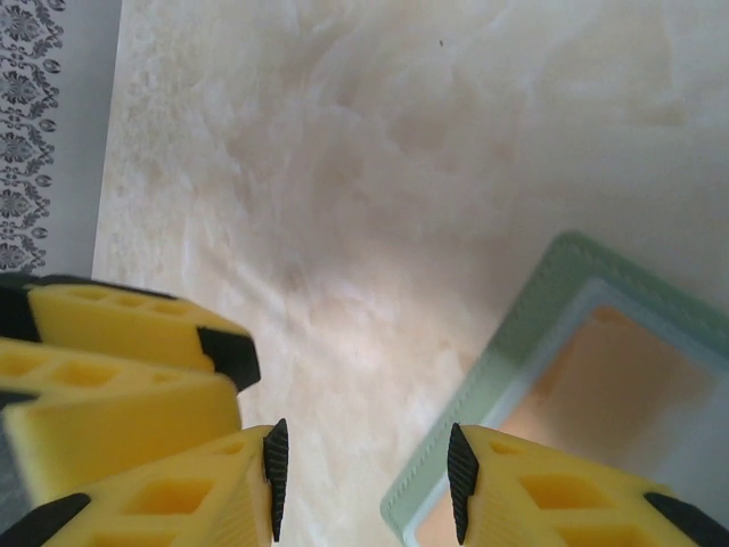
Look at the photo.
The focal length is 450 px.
The sage-green folding wallet near (x=535, y=325) vs the surface at (x=80, y=222), which is nearer the lens?
Answer:
sage-green folding wallet near (x=535, y=325)
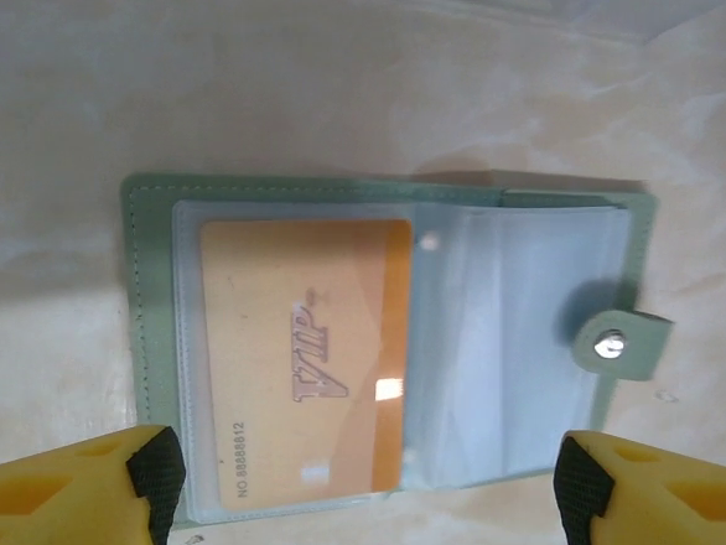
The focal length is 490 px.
The surface at (x=198, y=481) vs the surface at (x=675, y=390), which is nearer the lens?
Answer:
surface at (x=198, y=481)
